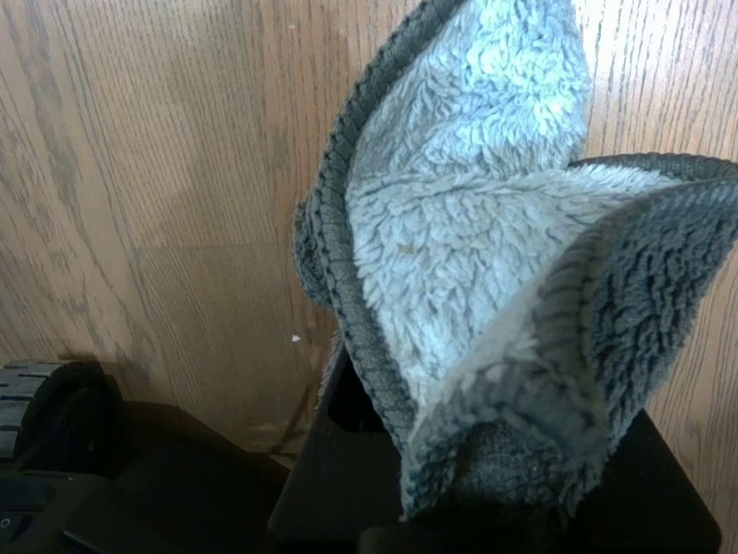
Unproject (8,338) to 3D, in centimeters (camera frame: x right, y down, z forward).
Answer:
(-33.6, 5.8, 53.6)

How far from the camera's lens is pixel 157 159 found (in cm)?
45.5

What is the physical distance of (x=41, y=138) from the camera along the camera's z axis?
458mm

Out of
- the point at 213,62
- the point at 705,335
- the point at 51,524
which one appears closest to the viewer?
the point at 51,524

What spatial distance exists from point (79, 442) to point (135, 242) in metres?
0.181

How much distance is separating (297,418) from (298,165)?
0.250m

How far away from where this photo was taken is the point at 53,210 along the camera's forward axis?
0.481 m

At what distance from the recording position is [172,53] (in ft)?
1.389

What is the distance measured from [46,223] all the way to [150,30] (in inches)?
7.52

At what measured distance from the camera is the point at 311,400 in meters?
0.534

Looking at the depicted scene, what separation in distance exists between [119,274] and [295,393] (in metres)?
0.191

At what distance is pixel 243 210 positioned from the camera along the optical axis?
1.526ft

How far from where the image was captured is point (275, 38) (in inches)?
16.21

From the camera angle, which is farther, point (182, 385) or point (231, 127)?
point (182, 385)

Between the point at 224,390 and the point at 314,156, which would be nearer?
the point at 314,156

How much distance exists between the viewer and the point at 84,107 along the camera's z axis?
0.445 m

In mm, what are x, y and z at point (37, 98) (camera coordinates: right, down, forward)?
(-257, -139, 446)
